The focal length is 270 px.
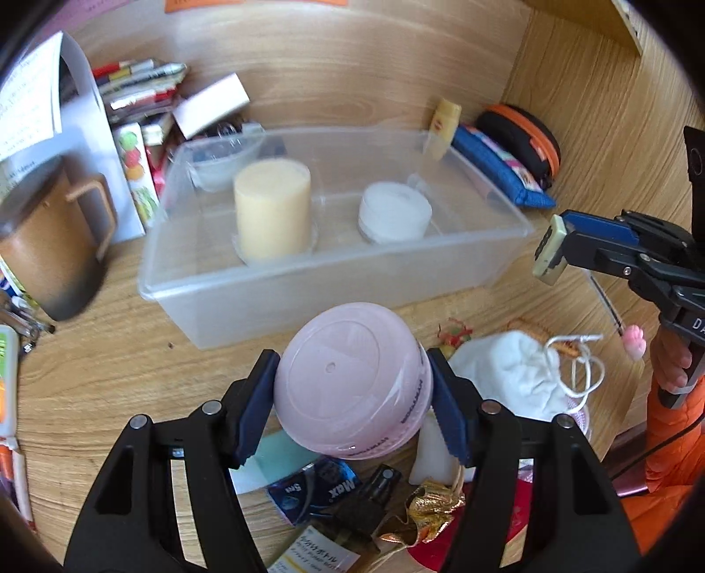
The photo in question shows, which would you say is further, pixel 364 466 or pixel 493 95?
pixel 493 95

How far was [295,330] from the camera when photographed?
0.180 meters

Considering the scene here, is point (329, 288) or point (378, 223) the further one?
point (378, 223)

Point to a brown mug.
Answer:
[48,246]

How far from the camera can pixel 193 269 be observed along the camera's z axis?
17.9 cm

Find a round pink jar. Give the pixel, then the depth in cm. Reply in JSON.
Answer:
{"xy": [347, 378], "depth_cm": 8.8}

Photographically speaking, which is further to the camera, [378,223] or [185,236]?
[378,223]

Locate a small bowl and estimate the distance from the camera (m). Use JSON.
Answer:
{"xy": [224, 162], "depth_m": 0.208}

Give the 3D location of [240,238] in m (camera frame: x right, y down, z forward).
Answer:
(-0.083, -0.035, 0.187)

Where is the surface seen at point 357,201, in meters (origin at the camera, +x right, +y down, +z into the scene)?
(0.005, -0.089, 0.277)

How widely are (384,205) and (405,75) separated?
9.45 inches

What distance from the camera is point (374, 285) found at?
0.537ft

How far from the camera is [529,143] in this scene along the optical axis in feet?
0.944

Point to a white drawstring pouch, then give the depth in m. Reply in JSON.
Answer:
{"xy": [506, 378], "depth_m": 0.116}

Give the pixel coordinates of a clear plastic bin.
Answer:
(334, 273)

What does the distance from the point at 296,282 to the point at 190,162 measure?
0.561 ft

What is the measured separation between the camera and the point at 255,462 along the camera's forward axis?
11.3 centimetres

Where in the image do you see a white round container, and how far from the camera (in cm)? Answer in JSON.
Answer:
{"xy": [394, 211], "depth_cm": 22.4}

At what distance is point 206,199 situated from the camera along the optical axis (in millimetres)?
231

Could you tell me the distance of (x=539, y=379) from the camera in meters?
0.115

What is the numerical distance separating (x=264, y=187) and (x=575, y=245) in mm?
185

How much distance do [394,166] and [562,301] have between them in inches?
9.92

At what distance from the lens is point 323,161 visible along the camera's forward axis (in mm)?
243
